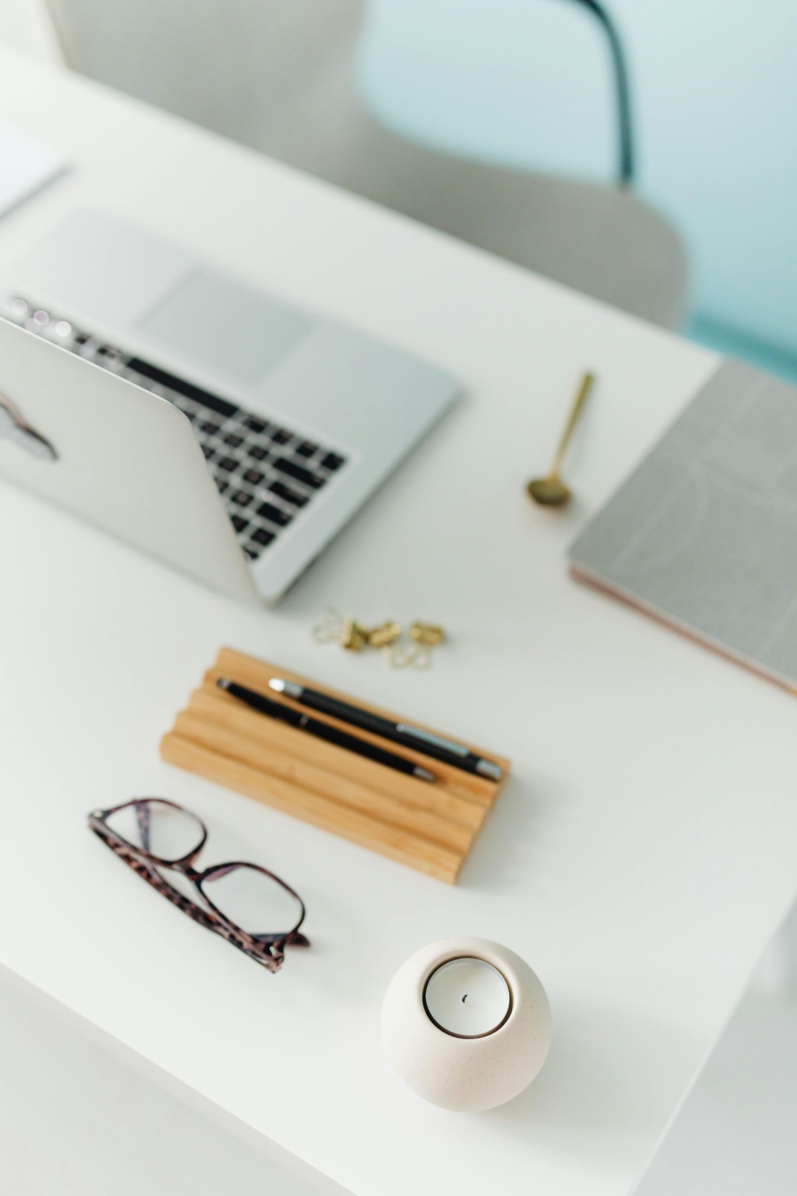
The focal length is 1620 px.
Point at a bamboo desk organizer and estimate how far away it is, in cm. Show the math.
Pixel: (330, 773)
Edge pixels: (182, 711), (476, 835)
Apparent size = sqrt((476 - 182)**2 + (835 - 711)**2) = 319 px
True size ~ 17.7 cm
Depth = focal length * true size / apparent size = 1620 * 17.7 / 319 = 89.9 cm
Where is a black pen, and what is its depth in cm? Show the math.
Pixel: (388, 730)
Edge pixels: (269, 682), (498, 773)
Apparent size = sqrt((498 - 269)**2 + (773 - 682)**2) = 246 px
True size ~ 14.0 cm
Depth = focal length * true size / apparent size = 1620 * 14.0 / 246 = 92.2 cm
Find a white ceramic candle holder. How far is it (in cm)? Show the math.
Pixel: (466, 1024)
Edge pixels: (430, 944), (501, 1104)
Apparent size = sqrt((501 - 430)**2 + (1104 - 944)**2) = 175 px
True size ~ 8.5 cm
Depth = focal length * true size / apparent size = 1620 * 8.5 / 175 = 78.7 cm
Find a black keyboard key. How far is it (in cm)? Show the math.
Pixel: (183, 388)
Edge pixels: (128, 361), (237, 413)
Apparent size = sqrt((237 - 128)**2 + (413 - 361)**2) = 121 px
True size ~ 8.0 cm
Depth = focal length * true size / apparent size = 1620 * 8.0 / 121 = 107.1 cm
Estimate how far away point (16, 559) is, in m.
1.011
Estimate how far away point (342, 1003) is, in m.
0.840
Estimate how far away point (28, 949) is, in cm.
85.2
